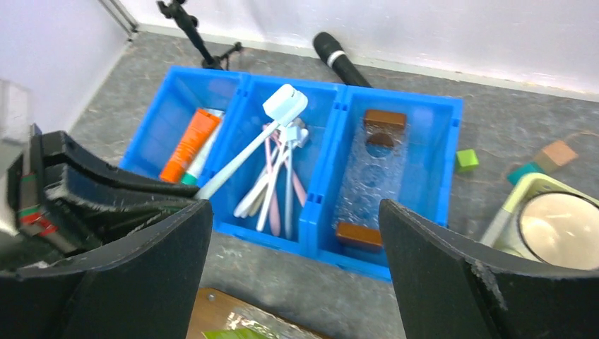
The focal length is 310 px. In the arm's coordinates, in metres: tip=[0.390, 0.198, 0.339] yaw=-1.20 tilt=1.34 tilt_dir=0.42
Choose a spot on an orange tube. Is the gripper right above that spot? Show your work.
Orange tube: at (205, 123)
Where the gripper would land: (342, 277)
Offset right in the image: about -0.226 m
Offset up in the image: about 0.265 m
Image right, in the arm's axes = (cos(yaw), sin(yaw)) = (cos(-1.20), sin(-1.20)) = (0.362, -0.932)
Image up, in the arm's axes = (-sin(yaw), cos(yaw)) = (0.932, 0.362)
Move = offset right * image right + offset up * image up = -0.226 * (0.362, -0.932) + 0.265 * (0.932, 0.362) = (0.165, 0.307) m
New position = tip + move = (0.390, 0.198) + (0.165, 0.307) = (0.555, 0.505) m
Length of the move = sqrt(0.165^2 + 0.307^2) = 0.349 m
Lined up (within 0.02 m)? 0.349 >= 0.02, so no
